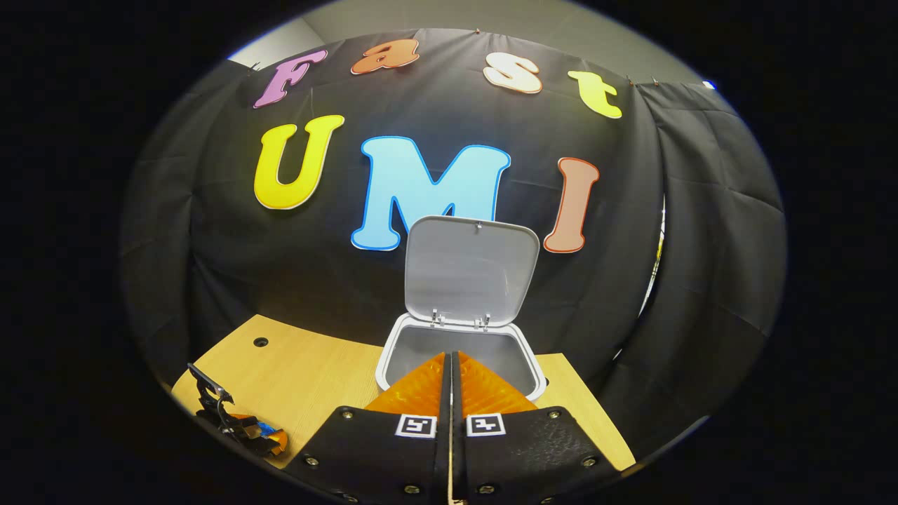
> The lid located at x=468, y=254 width? Answer in cm. Just the number.
19.0
> What's the distance from my viewpoint to the lid located at x=468, y=254? Answer in cm. Just the number.
31.7
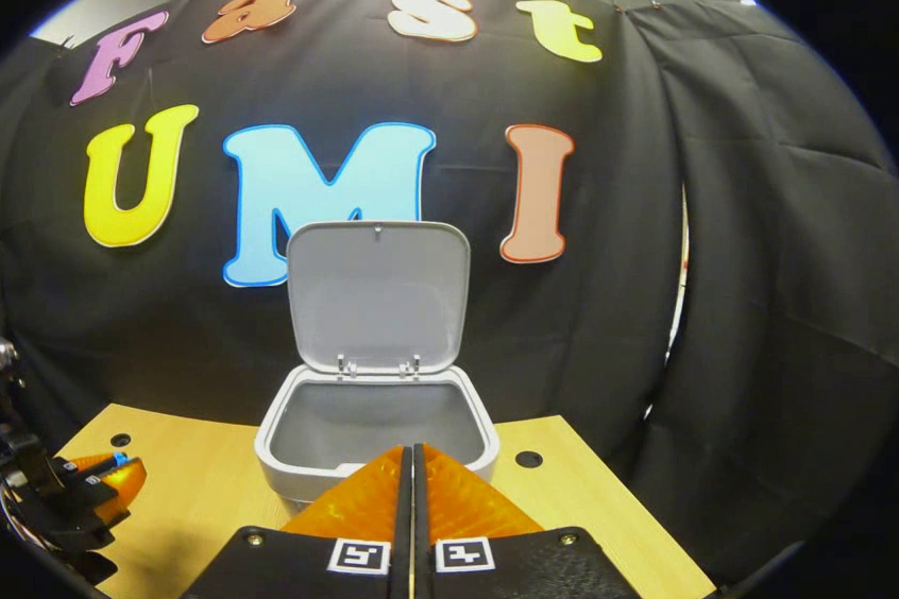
> What's the distance from my viewpoint to the lid located at x=378, y=271? Answer in cm. Just the number.
34.6
